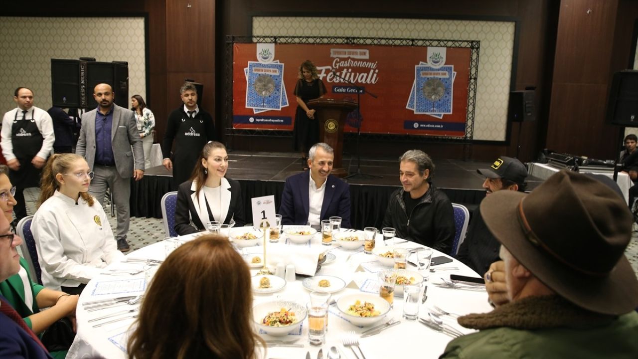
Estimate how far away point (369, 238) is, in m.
2.466
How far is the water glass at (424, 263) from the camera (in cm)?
197.9
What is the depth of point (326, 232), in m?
2.523
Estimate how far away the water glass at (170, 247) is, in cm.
210.4
